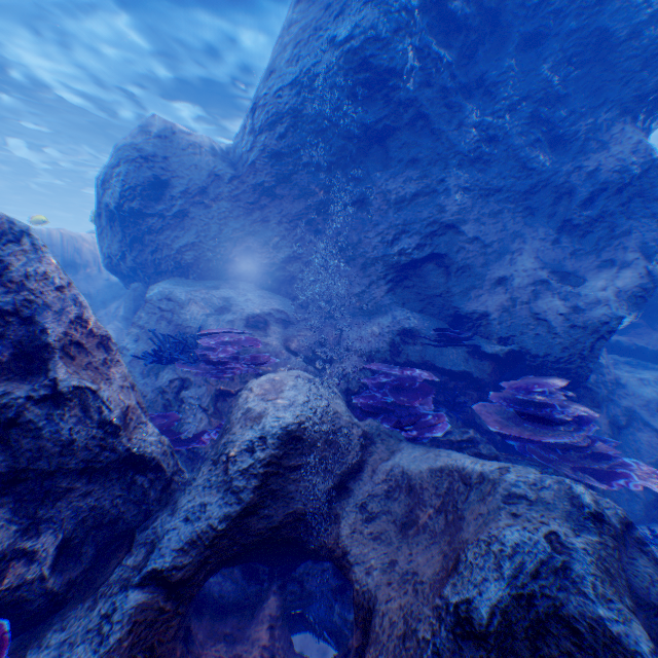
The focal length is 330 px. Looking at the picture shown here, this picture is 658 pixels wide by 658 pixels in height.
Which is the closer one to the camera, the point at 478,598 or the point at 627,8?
the point at 478,598

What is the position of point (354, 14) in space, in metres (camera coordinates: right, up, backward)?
(0.46, 5.70, -5.97)

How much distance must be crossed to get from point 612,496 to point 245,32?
15.0 m

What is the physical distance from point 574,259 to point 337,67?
5726mm

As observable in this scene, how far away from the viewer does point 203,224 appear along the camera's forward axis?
277 inches

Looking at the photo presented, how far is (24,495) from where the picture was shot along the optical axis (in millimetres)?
2701

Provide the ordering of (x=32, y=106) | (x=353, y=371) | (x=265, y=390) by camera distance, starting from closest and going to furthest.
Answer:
1. (x=265, y=390)
2. (x=353, y=371)
3. (x=32, y=106)

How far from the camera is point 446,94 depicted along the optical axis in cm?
646

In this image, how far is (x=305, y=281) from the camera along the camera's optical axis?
7367 millimetres

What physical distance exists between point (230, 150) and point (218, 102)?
332 inches

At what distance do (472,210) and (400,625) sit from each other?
661 cm

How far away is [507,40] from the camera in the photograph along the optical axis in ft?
20.7

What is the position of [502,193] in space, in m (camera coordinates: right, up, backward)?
(3.52, 2.74, -6.68)

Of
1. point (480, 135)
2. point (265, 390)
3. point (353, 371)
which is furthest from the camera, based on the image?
point (480, 135)

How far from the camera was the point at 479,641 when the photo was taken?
1938 millimetres

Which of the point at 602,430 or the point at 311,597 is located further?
the point at 602,430

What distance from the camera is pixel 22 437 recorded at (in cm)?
261

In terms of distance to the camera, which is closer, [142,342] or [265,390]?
[265,390]

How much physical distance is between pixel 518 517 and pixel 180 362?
492 centimetres

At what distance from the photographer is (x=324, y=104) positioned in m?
6.32

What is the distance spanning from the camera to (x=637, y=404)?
258 inches

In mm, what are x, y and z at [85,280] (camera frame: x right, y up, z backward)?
(-7454, 1497, -10086)

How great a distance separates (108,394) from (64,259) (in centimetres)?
945
